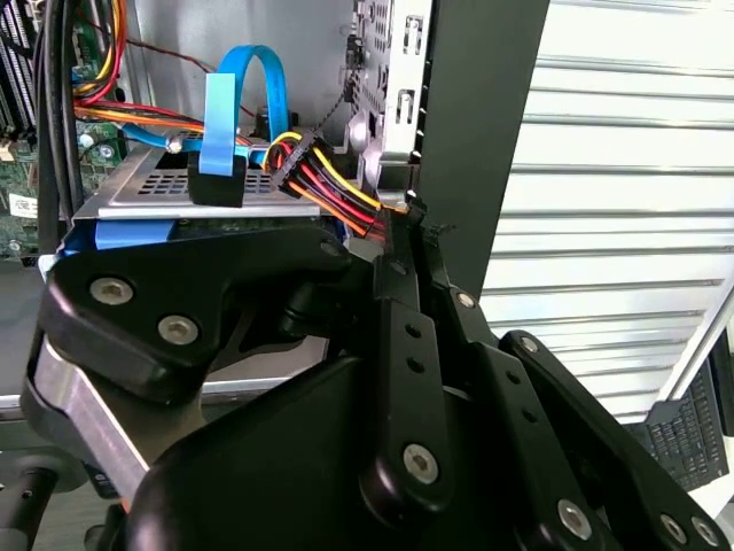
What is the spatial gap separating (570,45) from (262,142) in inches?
9.05

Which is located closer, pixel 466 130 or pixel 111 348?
pixel 111 348

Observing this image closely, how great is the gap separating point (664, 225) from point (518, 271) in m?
0.142

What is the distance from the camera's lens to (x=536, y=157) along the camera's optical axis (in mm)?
357

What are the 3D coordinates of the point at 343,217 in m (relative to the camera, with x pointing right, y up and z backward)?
(-0.008, 0.021, -0.172)

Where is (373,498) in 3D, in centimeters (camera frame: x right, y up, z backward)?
(0.1, -3.1, -6.2)

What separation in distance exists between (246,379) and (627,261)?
0.382 metres

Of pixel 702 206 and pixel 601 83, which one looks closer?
pixel 601 83

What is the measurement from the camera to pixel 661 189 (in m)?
0.393

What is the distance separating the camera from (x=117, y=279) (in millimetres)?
74

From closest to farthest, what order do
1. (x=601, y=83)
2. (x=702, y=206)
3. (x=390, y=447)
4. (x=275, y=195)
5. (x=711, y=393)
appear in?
(x=390, y=447)
(x=275, y=195)
(x=601, y=83)
(x=702, y=206)
(x=711, y=393)

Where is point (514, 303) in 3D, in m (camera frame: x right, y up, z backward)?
(0.143, -0.030, -0.436)

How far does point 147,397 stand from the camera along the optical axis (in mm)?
68

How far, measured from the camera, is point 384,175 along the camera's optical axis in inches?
6.58

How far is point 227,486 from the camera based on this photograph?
2.23 inches

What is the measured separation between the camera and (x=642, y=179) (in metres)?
0.384

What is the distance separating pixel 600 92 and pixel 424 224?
0.252 m

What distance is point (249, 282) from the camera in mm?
93

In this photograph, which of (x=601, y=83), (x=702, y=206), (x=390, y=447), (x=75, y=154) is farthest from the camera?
(x=702, y=206)

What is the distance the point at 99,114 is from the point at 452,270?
18.9cm

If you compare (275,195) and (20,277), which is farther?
(20,277)

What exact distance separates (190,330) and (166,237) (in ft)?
0.397

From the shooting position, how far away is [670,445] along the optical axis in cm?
75.6
